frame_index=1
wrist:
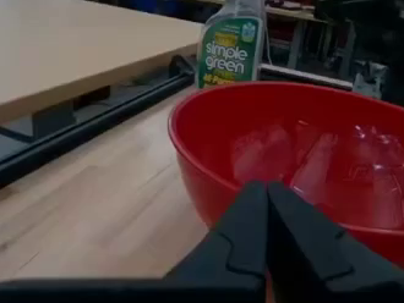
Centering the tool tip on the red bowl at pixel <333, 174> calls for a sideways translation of 0.084 m right.
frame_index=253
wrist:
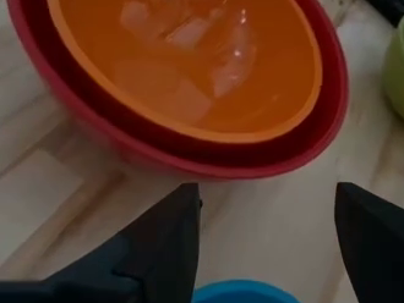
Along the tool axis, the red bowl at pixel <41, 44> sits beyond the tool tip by 0.138 m.
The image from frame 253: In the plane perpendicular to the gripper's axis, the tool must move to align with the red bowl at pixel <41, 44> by 0.126 m left and 0.026 m up.
